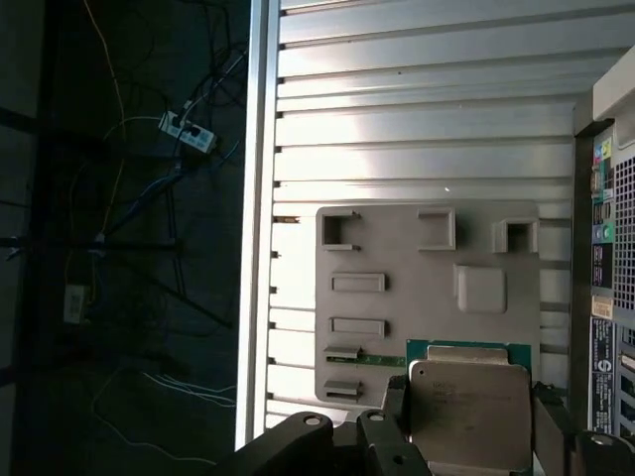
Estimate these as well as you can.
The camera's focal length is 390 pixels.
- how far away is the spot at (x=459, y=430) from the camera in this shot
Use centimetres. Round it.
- around 15 centimetres
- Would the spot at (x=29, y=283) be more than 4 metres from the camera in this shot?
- no
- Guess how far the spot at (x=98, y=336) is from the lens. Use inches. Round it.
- around 57 inches
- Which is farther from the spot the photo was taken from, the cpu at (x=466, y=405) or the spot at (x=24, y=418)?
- the spot at (x=24, y=418)
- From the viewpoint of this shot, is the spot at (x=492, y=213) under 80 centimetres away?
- yes
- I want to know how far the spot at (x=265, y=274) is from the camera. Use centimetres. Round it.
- around 38 centimetres
